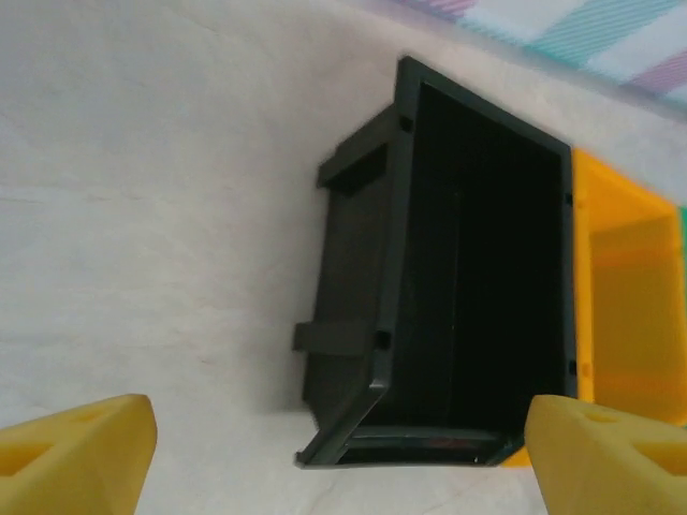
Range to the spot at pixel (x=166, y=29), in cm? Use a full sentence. The estimated depth of the spot at pixel (x=166, y=29) from the camera is 21.0 centimetres.
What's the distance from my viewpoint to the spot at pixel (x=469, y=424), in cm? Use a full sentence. The camera sees the spot at pixel (x=469, y=424) at a depth of 23.8 centimetres.
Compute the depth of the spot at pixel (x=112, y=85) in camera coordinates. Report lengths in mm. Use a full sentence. The z-distance from the camera to the spot at pixel (x=112, y=85) is 194 millimetres.
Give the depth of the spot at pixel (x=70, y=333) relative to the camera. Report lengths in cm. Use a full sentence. The spot at pixel (x=70, y=333) appears at a camera distance of 17.1 centimetres.
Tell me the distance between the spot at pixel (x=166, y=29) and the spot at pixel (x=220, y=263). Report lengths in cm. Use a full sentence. The spot at pixel (x=166, y=29) and the spot at pixel (x=220, y=263) are 12.2 centimetres apart.
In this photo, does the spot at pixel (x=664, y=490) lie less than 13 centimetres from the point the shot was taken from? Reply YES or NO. YES
